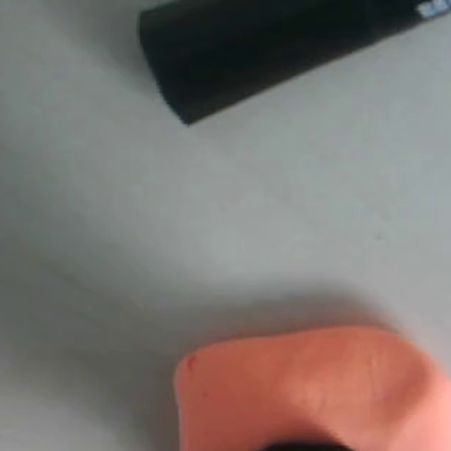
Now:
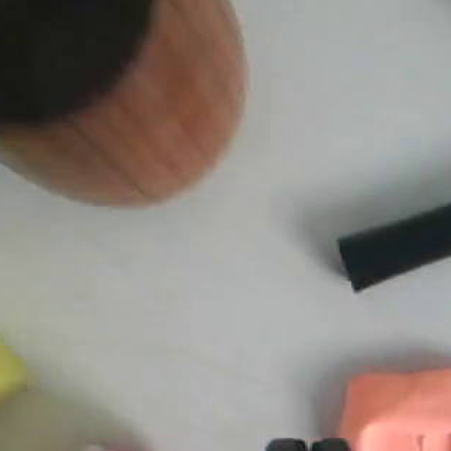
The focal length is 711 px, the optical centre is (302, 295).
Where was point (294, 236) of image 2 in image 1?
[53, 3]
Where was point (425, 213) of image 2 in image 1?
out of view
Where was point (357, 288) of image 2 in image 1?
[188, 117]
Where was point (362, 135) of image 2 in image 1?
out of view
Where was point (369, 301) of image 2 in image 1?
[220, 139]
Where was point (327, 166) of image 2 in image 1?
out of view
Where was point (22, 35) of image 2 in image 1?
out of view
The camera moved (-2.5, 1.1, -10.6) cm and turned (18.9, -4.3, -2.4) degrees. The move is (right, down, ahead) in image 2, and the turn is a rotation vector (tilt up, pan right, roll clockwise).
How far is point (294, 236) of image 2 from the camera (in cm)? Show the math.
Same point in image 1: (53, 3)
Lens distortion: small
Without the rotation = (53, 3) rotated by (-18.9, 4.3, 2.4) degrees = (134, 248)
Disparity in x = 134 - 294 = -160 px
Pixels from centre = 134 - 302 = -168 px
Depth = (focal length * move right - pixels from centre * move ahead) / disparity = (711 * (-2.5) - (-168) * (-10.6)) / (-160) = (-1777.5 - 1780.8) / (-160) = -3558.3 / (-160) = 22.2 cm
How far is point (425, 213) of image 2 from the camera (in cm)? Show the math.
Same point in image 1: out of view, so can't triangulate
Depth ≈ 21.1 cm
